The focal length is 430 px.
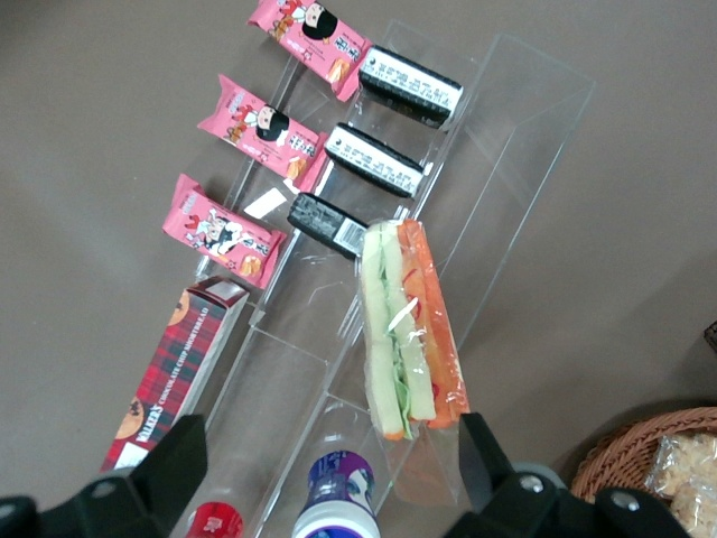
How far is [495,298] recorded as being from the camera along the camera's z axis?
0.468 meters

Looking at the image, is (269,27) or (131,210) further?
(131,210)

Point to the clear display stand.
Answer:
(493, 224)

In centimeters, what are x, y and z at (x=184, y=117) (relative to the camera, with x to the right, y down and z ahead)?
(-18.8, -16.1, 45.1)

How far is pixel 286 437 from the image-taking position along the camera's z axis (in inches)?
19.02

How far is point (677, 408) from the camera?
47.8 cm

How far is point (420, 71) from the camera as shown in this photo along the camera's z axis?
0.305 meters

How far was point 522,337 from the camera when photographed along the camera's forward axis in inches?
18.57

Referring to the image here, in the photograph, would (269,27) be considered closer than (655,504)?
No

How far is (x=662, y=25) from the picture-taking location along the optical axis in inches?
17.16

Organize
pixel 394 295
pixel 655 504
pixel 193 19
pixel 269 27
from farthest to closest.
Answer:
pixel 193 19, pixel 269 27, pixel 394 295, pixel 655 504

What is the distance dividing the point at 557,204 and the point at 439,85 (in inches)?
8.75

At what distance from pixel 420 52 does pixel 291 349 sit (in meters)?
0.341

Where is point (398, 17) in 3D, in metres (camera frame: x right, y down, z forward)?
(0.036, -0.258, 0.438)

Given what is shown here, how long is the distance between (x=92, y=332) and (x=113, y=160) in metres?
0.190

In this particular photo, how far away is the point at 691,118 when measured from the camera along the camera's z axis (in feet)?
1.460

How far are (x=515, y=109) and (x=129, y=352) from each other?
49.4 centimetres

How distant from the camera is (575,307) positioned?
467 mm
